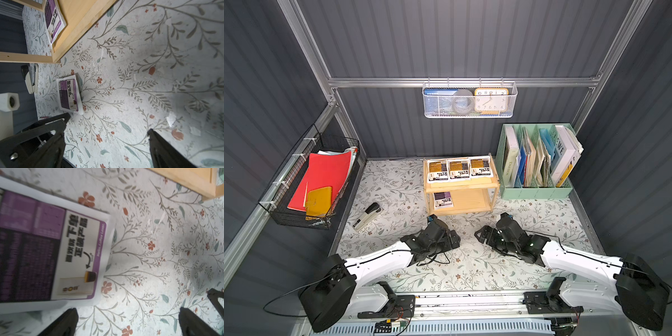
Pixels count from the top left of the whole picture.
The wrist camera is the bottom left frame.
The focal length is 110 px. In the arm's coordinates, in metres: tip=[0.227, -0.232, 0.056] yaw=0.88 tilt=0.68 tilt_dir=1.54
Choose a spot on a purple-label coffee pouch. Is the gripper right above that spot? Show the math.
Purple-label coffee pouch: at (39, 250)
Going straight down, the gripper lands at: (107, 294)
Error right in the picture ≈ -0.062 m
Error up in the picture ≈ 0.054 m
Picture right, in the arm's axes = (cos(yaw), sin(yaw)) = (cos(0.88), sin(0.88)) = (0.637, 0.771)
Picture up, in the arm's axes = (-sin(yaw), cos(yaw)) = (-0.771, 0.637)
Move = error right * picture right + error up * picture up = -0.062 * (0.637, 0.771) + 0.054 * (-0.771, 0.637) = (-0.081, -0.013) m
Target = tip + move = (0.227, -0.232) + (-0.081, -0.013) = (0.146, -0.245) m
Length of the move = sqrt((-0.081)^2 + (-0.013)^2) = 0.082 m
Lined up (within 0.02 m)? 0.082 >= 0.02, so no
